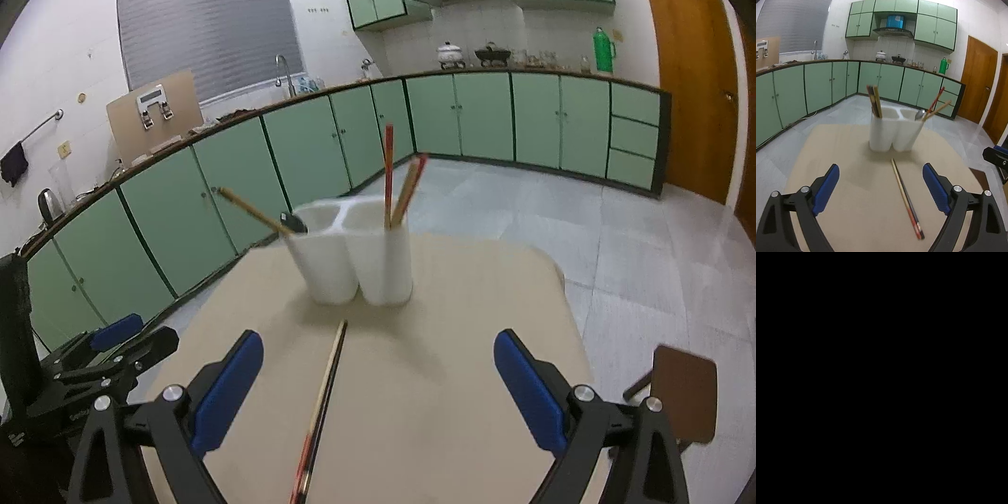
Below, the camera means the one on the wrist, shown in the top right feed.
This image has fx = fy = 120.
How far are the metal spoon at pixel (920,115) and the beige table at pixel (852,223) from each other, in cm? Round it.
33 centimeters.

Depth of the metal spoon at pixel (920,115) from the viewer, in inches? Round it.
14 inches.

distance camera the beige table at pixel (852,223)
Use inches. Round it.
7 inches.

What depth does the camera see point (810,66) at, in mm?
1165 millimeters.

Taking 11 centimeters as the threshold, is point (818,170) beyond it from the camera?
Yes.

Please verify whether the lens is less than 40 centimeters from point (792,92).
No.

